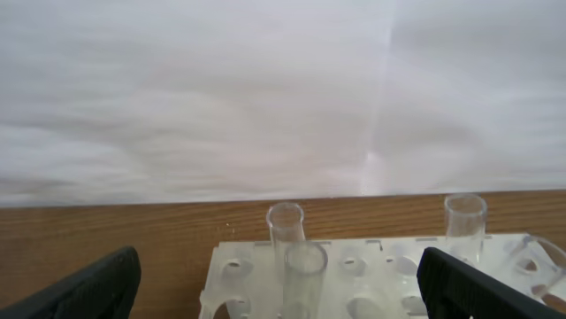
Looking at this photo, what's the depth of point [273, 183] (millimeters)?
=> 314 mm
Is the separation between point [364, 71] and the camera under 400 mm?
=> yes
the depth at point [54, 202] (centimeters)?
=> 33.9 cm
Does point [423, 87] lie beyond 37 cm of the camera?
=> no
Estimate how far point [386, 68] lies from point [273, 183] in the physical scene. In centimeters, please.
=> 15.8 cm
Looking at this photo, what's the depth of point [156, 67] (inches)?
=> 9.8 in
